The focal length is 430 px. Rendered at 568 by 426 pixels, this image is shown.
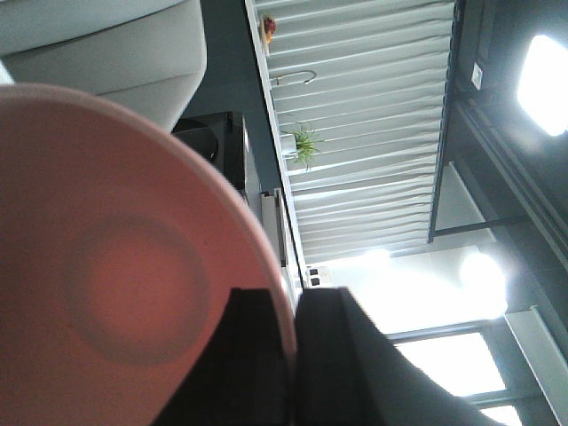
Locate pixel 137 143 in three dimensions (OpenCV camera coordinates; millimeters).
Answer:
(-47, -19, 135)

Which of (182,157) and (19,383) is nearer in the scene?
(182,157)

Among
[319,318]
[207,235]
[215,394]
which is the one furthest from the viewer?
[207,235]

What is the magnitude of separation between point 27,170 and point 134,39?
2.757ft

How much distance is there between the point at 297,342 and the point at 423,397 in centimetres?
3.2

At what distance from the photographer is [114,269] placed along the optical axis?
0.168m

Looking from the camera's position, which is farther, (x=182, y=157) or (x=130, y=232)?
(x=130, y=232)

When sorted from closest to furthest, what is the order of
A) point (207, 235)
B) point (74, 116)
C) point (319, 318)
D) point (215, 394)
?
point (215, 394) < point (319, 318) < point (74, 116) < point (207, 235)

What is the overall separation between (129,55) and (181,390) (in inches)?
37.14

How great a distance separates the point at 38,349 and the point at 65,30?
795mm

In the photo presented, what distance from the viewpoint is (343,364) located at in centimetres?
8.8

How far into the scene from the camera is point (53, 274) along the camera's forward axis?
16.9cm

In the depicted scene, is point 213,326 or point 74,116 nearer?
point 74,116

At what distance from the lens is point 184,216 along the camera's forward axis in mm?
154

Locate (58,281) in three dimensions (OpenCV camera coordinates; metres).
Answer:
(-0.089, 0.030, 0.170)

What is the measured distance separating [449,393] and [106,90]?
983 mm

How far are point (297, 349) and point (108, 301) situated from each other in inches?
4.05

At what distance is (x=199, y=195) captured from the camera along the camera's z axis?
143 mm

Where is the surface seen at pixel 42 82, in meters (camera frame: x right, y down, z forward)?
(-0.489, -0.243, 0.873)

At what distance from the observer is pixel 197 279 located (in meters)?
0.162

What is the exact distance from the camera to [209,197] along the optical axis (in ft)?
0.465

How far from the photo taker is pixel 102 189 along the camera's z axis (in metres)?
0.155

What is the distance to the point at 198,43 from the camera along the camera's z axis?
37.29 inches
